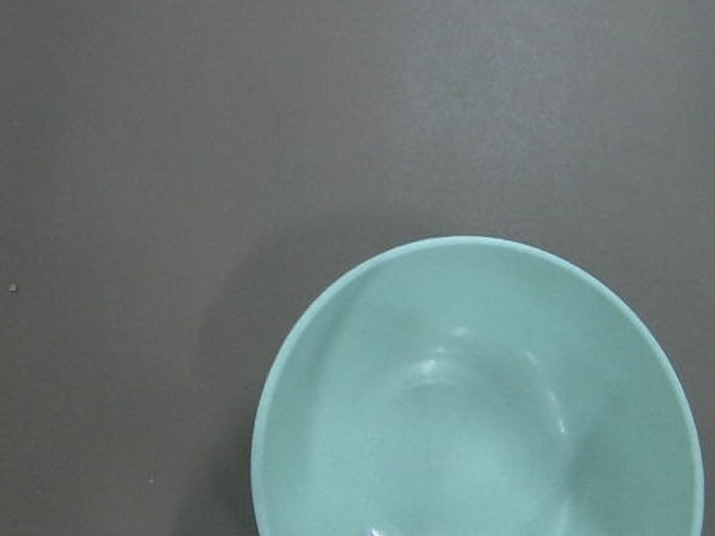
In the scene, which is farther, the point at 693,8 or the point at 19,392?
the point at 693,8

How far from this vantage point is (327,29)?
1.018ft

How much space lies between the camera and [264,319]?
0.269 metres

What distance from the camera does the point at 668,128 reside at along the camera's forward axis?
12.66 inches

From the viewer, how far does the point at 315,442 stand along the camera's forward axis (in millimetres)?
241

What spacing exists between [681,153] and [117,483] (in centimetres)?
26.3

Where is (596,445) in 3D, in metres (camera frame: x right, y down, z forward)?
(0.081, 0.060, 0.248)

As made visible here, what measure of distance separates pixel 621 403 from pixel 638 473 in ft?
0.073

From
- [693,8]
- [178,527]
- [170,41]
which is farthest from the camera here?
[693,8]

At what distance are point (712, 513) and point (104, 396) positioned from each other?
0.224 m

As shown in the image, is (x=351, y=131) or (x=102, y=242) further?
(x=351, y=131)

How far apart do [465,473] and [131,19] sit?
221mm

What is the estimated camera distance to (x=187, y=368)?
25.9 cm

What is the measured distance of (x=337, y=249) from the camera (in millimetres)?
281

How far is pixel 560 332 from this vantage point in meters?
0.245

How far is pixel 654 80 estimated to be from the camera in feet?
1.076

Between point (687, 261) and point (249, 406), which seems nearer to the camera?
point (249, 406)

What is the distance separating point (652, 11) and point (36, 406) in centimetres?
31.2

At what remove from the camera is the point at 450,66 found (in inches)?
12.35

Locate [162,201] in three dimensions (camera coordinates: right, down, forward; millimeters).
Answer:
(-74, -25, 276)

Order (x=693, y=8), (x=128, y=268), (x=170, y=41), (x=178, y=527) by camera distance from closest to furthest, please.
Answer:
(x=178, y=527) → (x=128, y=268) → (x=170, y=41) → (x=693, y=8)

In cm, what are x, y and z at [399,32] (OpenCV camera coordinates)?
(1.8, -10.2, 31.5)

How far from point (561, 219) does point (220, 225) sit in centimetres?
13.8
